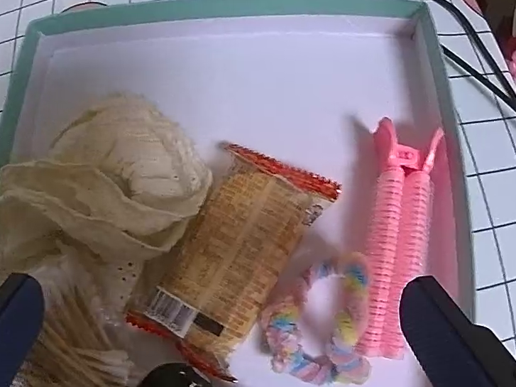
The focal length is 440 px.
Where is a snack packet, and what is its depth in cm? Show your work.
Pixel: (246, 253)
Edge pixels: (188, 226), (277, 280)
Apparent size = √((277 - 188)² + (280 - 226)²) = 104 px
Actual size ≈ 4.4 cm
Depth = focal length · actual size / apparent size = 440 · 4.4 / 104 = 18.6 cm
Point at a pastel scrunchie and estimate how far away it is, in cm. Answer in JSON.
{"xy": [317, 317], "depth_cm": 18.7}
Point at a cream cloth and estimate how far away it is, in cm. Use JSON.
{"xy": [110, 188], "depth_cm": 18.1}
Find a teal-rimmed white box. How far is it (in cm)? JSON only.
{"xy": [442, 90], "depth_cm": 19.3}
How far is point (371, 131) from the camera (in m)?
0.22
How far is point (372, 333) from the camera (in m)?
0.16
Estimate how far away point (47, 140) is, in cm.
24.3
